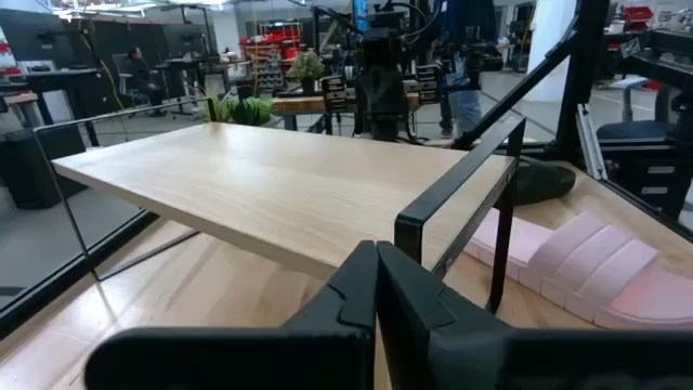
Work out how far the gripper fingertips are from the pink slide.
(A) 17 centimeters
(B) 31 centimeters
B
